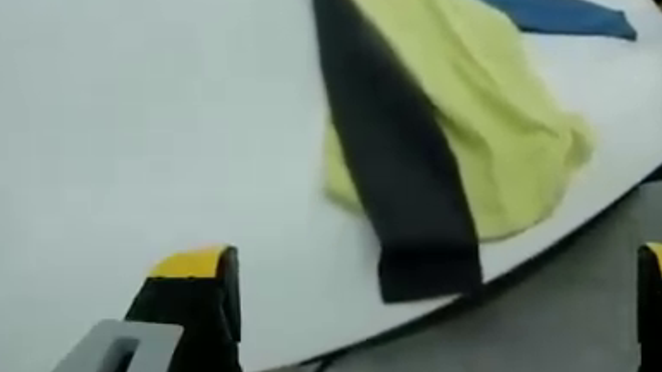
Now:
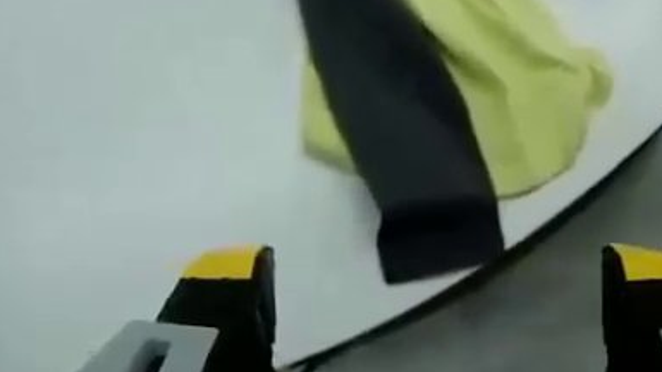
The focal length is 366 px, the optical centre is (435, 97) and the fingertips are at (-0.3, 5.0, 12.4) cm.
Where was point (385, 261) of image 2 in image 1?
[383, 285]
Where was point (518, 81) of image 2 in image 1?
[504, 144]
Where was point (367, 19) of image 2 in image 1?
[377, 89]
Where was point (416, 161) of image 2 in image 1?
[412, 208]
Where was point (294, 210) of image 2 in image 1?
[312, 241]
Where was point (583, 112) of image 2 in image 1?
[563, 171]
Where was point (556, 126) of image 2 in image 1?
[536, 183]
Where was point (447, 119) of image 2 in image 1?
[440, 175]
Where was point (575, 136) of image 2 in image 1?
[553, 192]
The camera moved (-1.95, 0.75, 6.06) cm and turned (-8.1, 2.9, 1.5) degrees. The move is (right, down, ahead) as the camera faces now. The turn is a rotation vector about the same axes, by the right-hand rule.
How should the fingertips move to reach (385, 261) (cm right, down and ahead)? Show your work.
Same point in image 1: (383, 285)
Lens distortion: too large to triangulate
Estimated depth ≈ 21.3 cm
Right of the camera ≈ -3.2 cm
Down from the camera ≈ 10.3 cm
Offset = (right, down, depth) - fingertips = (-3.2, 10.3, 21.3) - (-0.3, 5.0, 12.4) = (-2.9, 5.3, 8.9) cm
Between the fingers? no
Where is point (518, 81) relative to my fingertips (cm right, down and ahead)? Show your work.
Same point in image 1: (504, 144)
Lens distortion: small
Corrected for the turn = (504, 144) rotated by (8.1, -2.9, -1.5) degrees = (485, 90)
Disparity in x = 485 - 518 = -33 px
Pixels from centre = 485 - 435 = 50 px
Depth = (focal length · move right - pixels from centre · move ahead) / disparity = (366 · (-1.95) - 50 · 6.06) / (-33) = (-713.7 - 303) / (-33) = -1016.7 / (-33) = 30.8 cm
Right of the camera = (x - centre x) · depth / focal length = (518 - 435) · 30.8 / 366 = 7.0 cm
Down from the camera = (y - centre y) · depth / focal length = (81 - 97) · 30.8 / 366 = -1.3 cm
Offset = (right, down, depth) - fingertips = (7.0, -1.3, 30.8) - (-0.3, 5.0, 12.4) = (7.3, -6.3, 18.4) cm
Between the fingers? no
